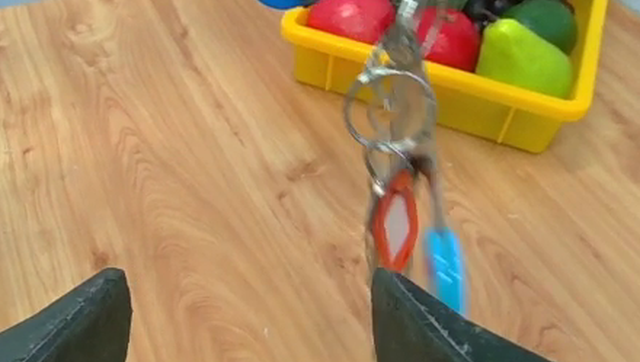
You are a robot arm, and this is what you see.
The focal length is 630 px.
Question: Tell me the distance from the viewpoint to the surface at 288,112. Report lengths in inches. Roughly is fine.
Answer: 21 inches, roughly.

Question: Tell me the distance from the viewpoint to the surface at 320,343. Report lengths in inches. Roughly is fine.
Answer: 15 inches, roughly.

Question: Tell me the distance from the viewpoint to the surface at 40,226. Report lengths in inches. Roughly is fine.
Answer: 17 inches, roughly.

Question: Tell me the distance from the viewpoint to the surface at 472,255. Report lengths in inches. Roughly is fine.
Answer: 18 inches, roughly.

